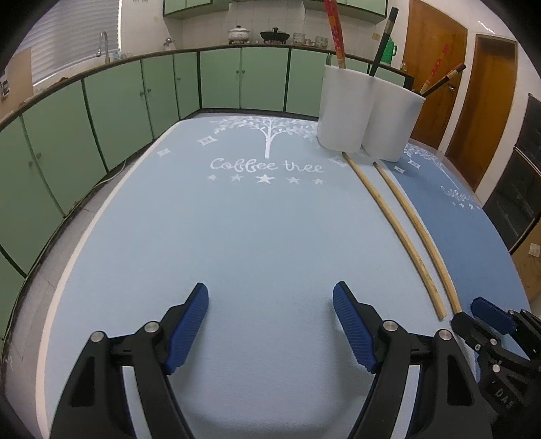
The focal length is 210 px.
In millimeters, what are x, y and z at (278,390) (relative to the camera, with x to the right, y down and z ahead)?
(5, 88, 88)

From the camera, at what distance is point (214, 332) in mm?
109

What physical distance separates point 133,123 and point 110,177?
420 mm

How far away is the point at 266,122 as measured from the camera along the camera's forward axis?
1.099ft

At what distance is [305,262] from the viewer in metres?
0.148

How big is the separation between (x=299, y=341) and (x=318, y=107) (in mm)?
2124

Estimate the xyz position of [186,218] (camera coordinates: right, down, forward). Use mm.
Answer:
(-73, -10, 170)

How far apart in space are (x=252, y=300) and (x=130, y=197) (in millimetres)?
171

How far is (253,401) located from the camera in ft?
0.274

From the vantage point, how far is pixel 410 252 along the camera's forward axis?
15.4 cm

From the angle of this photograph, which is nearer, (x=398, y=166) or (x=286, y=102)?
(x=398, y=166)

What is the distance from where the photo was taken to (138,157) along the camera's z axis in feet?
4.103

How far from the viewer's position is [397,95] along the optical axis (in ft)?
0.642

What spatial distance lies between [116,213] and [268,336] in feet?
0.601

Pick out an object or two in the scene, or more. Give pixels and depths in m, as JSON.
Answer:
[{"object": "light blue mat", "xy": [202, 236], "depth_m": 0.157}, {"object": "holders", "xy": [344, 104], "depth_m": 0.224}]

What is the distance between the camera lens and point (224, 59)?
1511 millimetres

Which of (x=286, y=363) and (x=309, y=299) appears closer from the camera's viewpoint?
(x=286, y=363)

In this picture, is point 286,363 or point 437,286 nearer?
point 286,363
